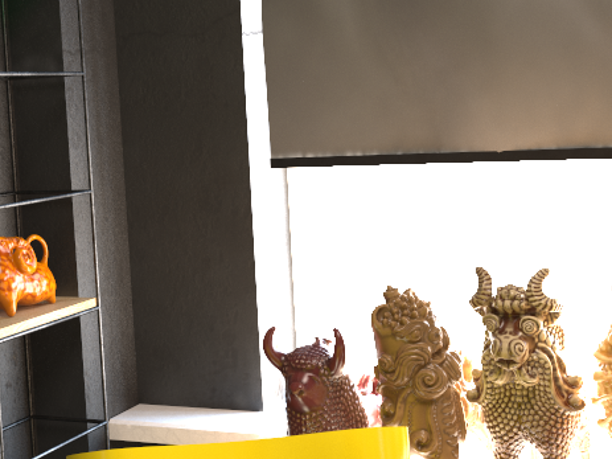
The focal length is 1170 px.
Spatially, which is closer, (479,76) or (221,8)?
(479,76)

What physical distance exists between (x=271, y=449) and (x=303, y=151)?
4.53ft

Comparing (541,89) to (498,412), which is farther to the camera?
(541,89)

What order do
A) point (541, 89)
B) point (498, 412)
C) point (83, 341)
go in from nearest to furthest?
point (498, 412) → point (541, 89) → point (83, 341)

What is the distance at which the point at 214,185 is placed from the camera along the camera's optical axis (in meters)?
3.54

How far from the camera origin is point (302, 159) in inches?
135

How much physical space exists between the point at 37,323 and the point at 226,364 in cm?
71

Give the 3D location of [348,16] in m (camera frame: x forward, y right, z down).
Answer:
(3.30, 0.12, -0.61)

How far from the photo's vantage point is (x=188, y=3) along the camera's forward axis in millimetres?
3502

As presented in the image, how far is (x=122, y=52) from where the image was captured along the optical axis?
3.61 meters

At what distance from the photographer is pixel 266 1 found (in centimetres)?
340

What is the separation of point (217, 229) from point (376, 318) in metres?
1.00

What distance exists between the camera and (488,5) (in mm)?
3131

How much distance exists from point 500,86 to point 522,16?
19 centimetres

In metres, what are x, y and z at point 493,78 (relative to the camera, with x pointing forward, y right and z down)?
(3.15, 0.51, -0.41)

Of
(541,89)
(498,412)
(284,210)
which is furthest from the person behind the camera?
(284,210)

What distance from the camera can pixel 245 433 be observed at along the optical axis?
339cm

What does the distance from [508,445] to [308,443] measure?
0.69 m

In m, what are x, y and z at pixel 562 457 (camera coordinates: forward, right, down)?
(2.67, 0.57, 0.51)

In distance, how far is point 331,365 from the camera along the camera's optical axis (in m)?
2.73

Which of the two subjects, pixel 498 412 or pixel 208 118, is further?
pixel 208 118

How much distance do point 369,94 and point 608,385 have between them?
46.0 inches

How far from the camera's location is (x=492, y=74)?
124 inches
